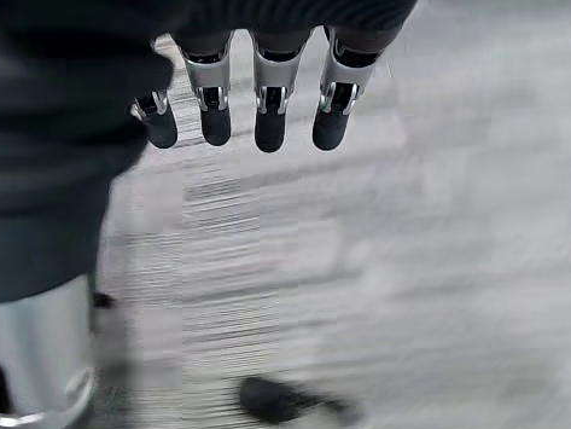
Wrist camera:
What depth does the camera see the point at [155, 204] at? Roughly 28.1 inches from the viewpoint.
Of the point at [42, 363] and the point at [158, 306], which is a longer way from the camera? The point at [158, 306].
Which is nearer to the camera, would you say: the point at [52, 329] or the point at [531, 120]? Pretty sure it's the point at [52, 329].
How far into the scene is the point at [465, 125], counting from the camera? Estimated at 28.3 inches.
How distant is the point at [354, 222] from the point at [531, 120]? It comes to 13.8 inches.
At what distance from the camera does the point at [354, 222] appear? That's 26.1 inches.
What's the as-the-crow-flies distance from the point at [158, 306] to the point at [465, 125]? 24.5 inches or so.
What's the spatial distance between the point at [52, 329] and the point at [155, 204]? That's roughly 26.7 inches.
